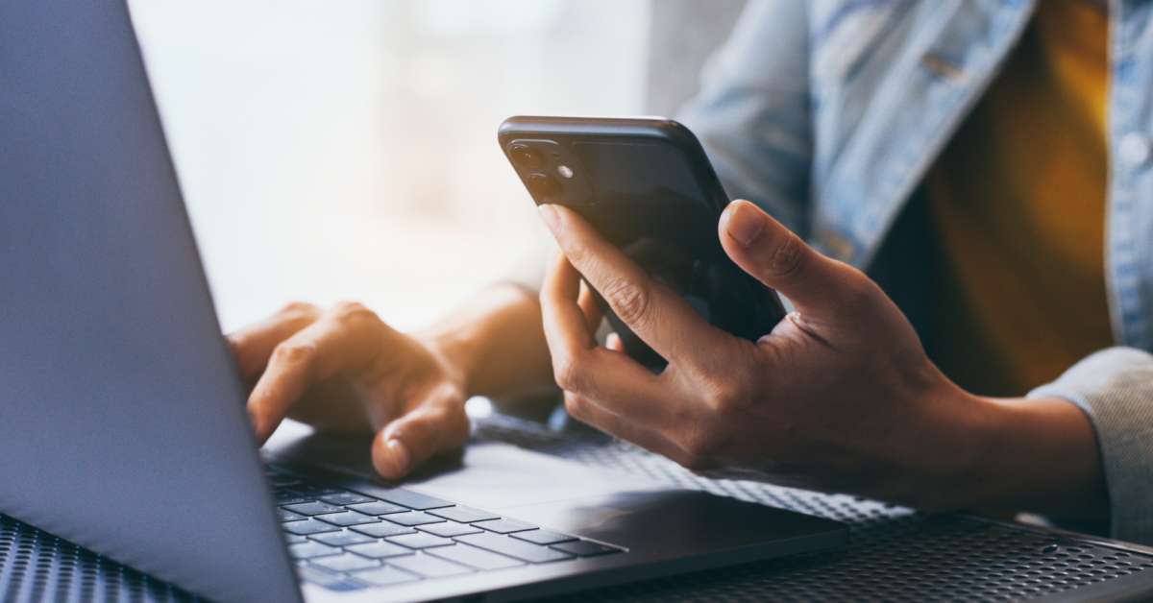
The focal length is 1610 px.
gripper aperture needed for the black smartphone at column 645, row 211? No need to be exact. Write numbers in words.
seven centimetres

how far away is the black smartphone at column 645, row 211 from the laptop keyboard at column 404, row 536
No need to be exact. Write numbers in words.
sixteen centimetres

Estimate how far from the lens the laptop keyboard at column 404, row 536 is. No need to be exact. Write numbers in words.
fifty-seven centimetres

